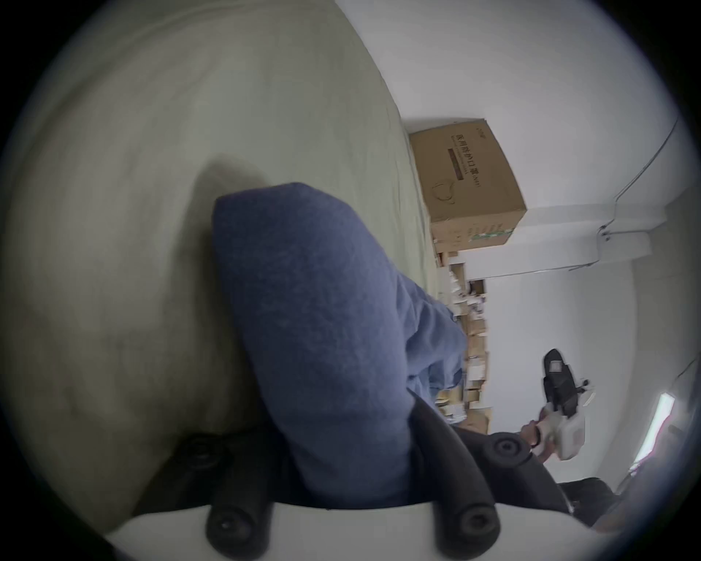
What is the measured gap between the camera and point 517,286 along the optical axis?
2.64 meters

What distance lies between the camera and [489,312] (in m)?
2.85

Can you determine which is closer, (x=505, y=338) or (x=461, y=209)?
(x=461, y=209)

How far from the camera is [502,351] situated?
265.7cm

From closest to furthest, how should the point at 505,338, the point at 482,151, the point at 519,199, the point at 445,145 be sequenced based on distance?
the point at 519,199 → the point at 482,151 → the point at 445,145 → the point at 505,338

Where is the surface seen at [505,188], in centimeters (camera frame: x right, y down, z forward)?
(71.1, -43.0, 72.2)

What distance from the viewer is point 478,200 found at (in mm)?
791

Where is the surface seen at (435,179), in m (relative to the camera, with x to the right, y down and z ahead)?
(0.420, -0.507, 0.905)

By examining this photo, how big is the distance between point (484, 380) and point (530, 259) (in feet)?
6.76

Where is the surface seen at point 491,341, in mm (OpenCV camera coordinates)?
(2271, 967, 2769)

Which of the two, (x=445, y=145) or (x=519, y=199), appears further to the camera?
(x=445, y=145)

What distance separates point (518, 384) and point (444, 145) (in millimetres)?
3674

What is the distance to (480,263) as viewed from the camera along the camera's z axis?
2853mm

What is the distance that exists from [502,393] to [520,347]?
2.743 feet

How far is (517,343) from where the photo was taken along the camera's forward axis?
2546 millimetres

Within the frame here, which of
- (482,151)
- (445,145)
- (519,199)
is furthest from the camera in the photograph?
(445,145)

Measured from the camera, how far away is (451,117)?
819 mm

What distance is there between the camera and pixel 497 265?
107.06 inches

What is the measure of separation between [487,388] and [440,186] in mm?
3400

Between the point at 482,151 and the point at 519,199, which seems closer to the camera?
the point at 519,199

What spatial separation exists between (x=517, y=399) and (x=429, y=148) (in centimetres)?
387.5

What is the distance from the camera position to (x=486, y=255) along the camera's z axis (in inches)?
110.82

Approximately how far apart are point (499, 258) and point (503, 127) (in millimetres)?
2463
